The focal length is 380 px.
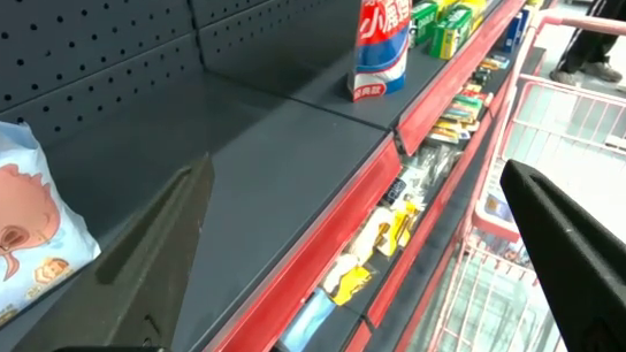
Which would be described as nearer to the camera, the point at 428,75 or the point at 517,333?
the point at 428,75

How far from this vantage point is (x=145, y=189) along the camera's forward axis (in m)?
0.385

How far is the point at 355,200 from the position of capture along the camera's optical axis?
372 mm

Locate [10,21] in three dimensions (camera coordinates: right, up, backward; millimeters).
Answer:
(-303, 155, -402)

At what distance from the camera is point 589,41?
2.273 m

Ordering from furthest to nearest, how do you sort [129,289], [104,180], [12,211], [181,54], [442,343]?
[442,343] > [181,54] > [104,180] > [12,211] > [129,289]

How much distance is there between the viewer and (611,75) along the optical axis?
234.0cm

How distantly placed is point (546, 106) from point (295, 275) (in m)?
2.274

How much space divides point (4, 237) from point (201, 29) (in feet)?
1.332

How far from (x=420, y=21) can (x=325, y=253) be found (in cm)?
43.2

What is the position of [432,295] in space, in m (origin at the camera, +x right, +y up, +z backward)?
(0.384, -0.389, -1.232)

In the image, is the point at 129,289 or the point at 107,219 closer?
the point at 129,289

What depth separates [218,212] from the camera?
1.155 ft

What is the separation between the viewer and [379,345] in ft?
3.538

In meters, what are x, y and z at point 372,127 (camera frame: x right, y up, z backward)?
(0.067, 0.057, -0.446)

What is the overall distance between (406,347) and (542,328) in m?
0.463

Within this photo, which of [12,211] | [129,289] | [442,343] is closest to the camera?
[129,289]

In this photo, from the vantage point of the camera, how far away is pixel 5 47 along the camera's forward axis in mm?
404

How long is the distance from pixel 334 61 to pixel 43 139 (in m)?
0.385

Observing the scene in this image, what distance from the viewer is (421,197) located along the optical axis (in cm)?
89.9

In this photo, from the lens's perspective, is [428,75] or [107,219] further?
[428,75]

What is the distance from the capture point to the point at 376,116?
45.7 cm

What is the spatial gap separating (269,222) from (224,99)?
23.7 cm
